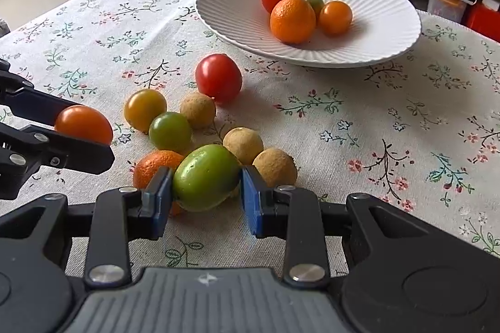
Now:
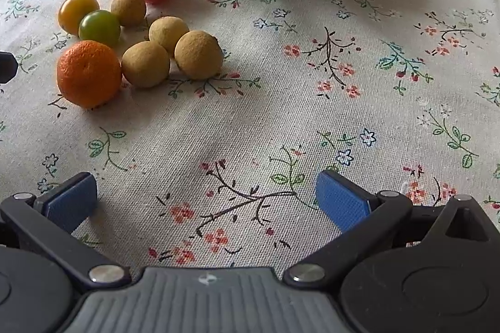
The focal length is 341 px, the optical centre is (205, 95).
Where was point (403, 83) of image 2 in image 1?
[449, 194]
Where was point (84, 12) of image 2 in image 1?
[154, 112]
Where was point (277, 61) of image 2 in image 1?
[342, 177]
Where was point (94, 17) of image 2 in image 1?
[166, 120]
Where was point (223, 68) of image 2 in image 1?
[296, 184]
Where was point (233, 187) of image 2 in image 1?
hidden
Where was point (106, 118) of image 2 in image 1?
[182, 227]
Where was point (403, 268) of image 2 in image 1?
on the gripper
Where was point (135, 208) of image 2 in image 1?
hidden
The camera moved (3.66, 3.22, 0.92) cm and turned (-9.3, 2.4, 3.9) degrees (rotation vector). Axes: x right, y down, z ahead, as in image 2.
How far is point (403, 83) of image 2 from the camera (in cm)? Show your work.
In image 1: (449, 194)
Lens distortion: too large to triangulate
Estimated depth ≈ 17.7 cm
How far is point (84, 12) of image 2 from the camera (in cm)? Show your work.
In image 1: (154, 112)
Lens distortion: too large to triangulate
Estimated depth ≈ 21.4 cm
